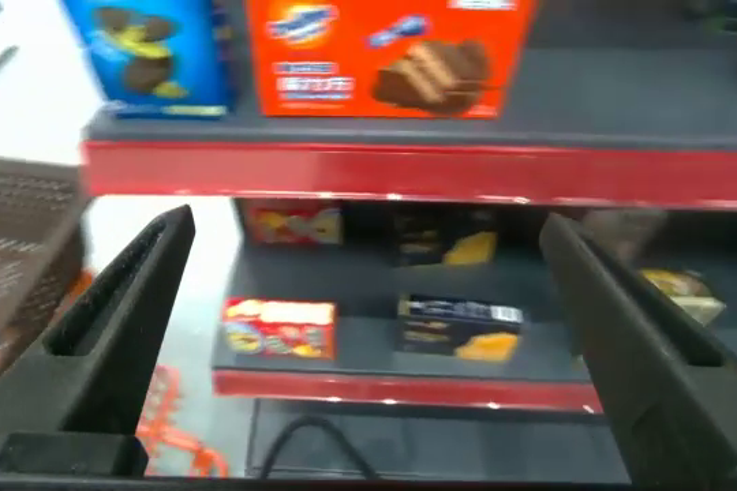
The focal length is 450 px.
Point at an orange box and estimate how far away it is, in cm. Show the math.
Pixel: (403, 59)
Edge pixels: (254, 58), (517, 58)
Apparent size = 517 − 254 = 263 px
Real size ≈ 17.4 cm
Distance = focal length × real size / apparent size = 450 × 17.4 / 263 = 29.8 cm
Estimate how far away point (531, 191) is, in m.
0.326
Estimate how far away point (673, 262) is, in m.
0.733
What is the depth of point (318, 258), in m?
0.847
